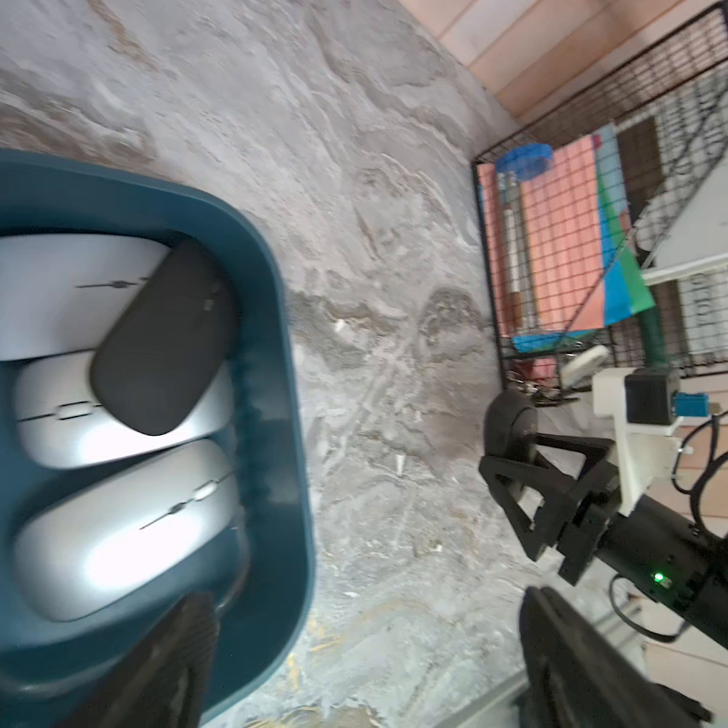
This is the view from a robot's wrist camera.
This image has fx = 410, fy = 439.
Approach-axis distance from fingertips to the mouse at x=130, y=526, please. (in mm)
95

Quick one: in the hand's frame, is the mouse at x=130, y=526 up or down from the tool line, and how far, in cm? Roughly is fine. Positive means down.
8

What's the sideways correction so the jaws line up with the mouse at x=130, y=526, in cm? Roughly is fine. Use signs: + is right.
-12

